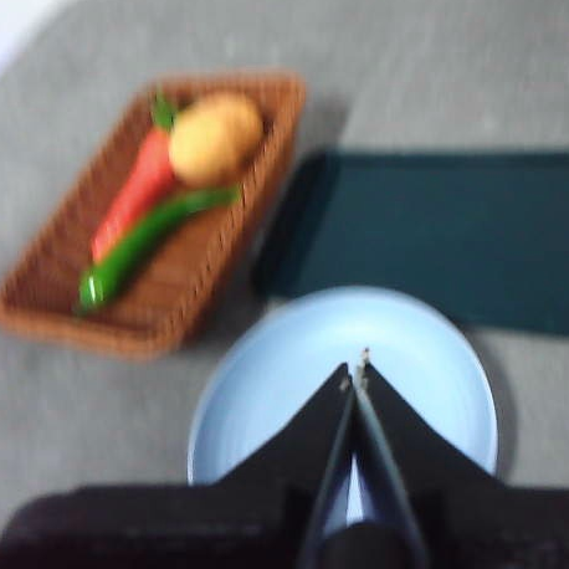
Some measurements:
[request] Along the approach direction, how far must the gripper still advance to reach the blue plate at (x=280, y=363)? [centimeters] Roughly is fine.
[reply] ~25 cm
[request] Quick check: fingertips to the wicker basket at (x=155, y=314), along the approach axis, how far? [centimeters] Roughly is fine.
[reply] ~31 cm
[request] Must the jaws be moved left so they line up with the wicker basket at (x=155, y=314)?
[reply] yes
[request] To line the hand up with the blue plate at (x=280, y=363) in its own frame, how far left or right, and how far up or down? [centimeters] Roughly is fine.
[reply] 6 cm left, 14 cm down
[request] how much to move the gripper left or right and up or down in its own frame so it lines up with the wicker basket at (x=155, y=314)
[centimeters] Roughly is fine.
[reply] 16 cm left, 13 cm down
